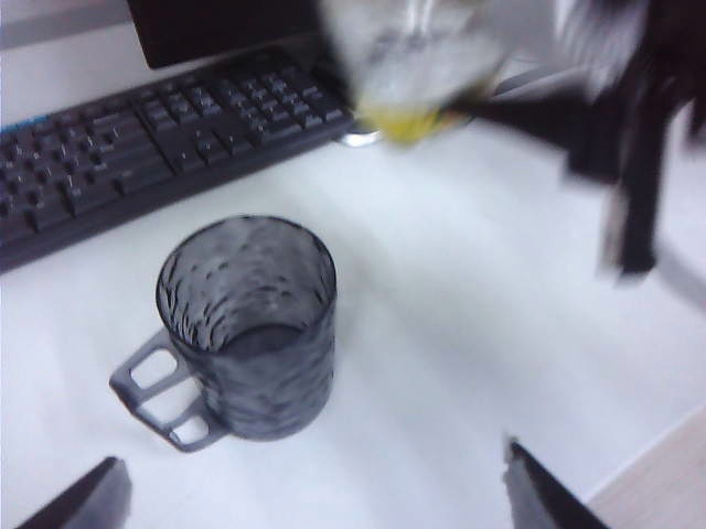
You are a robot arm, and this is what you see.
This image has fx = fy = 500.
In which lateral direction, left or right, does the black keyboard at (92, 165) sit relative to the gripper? left
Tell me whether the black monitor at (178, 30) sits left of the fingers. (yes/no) Yes.
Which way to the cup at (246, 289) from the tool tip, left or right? left
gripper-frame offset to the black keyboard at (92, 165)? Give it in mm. 193 left, 36 down, 294 forward
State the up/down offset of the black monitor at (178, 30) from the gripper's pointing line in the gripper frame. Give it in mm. 53 up
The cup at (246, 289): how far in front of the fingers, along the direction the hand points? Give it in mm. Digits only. 177
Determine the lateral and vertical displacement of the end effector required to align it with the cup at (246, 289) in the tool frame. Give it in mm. 58 left, 70 down
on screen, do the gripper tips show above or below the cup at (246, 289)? Below.
